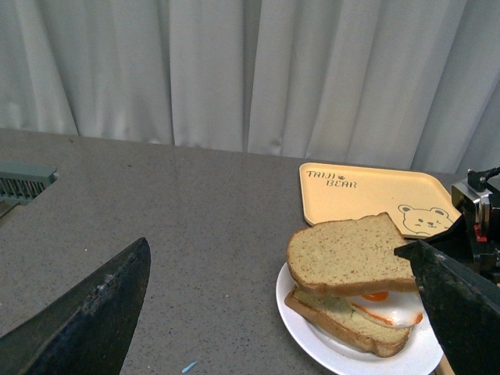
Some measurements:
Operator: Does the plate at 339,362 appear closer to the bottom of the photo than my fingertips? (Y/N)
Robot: Y.
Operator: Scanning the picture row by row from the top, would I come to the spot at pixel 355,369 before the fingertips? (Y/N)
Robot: N.
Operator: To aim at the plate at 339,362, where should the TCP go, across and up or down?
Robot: You'd go 8 cm to the right and 24 cm down.
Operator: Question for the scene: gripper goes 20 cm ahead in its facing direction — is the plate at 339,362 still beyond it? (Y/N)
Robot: N
